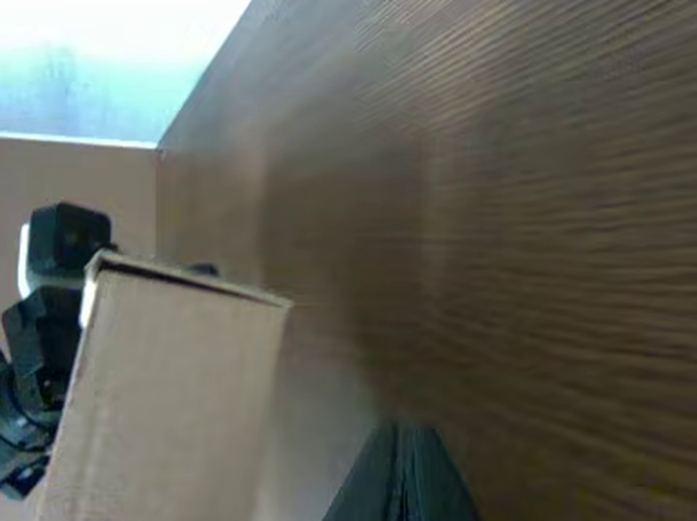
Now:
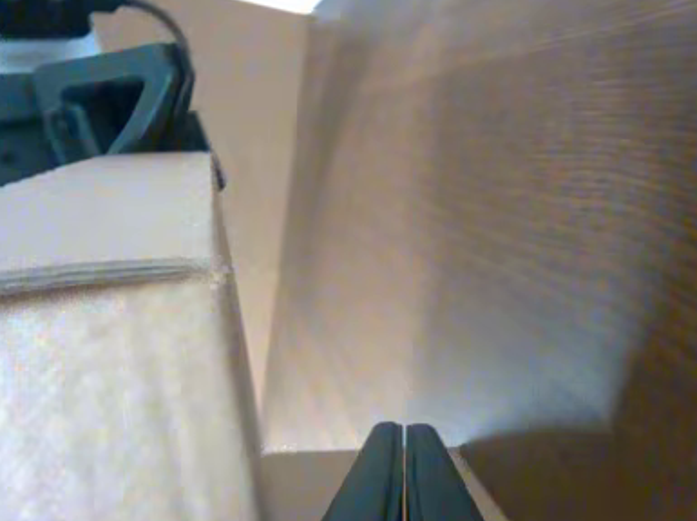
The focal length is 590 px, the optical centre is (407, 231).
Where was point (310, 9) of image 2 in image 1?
[155, 144]
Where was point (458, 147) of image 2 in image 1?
[285, 263]
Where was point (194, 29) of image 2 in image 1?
[36, 175]
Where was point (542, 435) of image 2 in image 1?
out of view
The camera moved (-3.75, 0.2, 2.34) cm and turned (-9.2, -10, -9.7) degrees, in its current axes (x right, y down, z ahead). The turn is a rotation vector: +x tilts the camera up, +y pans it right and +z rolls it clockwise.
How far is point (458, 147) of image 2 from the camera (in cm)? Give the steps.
In image 1: (285, 263)
Lens distortion: small
With the camera's turn undone = (285, 263) rotated by (9.2, 10, 9.7) degrees = (393, 156)
Parallax in x = 393 - 458 = -65 px
Pixels from centre = 393 - 407 = -14 px
Depth = (focal length * move right - pixels from centre * move ahead) / parallax = (590 * (-3.75) - (-14) * 2.34) / (-65) = (-2212.5 - (-32.76)) / (-65) = -2179.74 / (-65) = 33.5 cm
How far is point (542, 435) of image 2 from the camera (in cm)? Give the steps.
In image 1: out of view, so can't triangulate
Estimated depth: about 23.0 cm
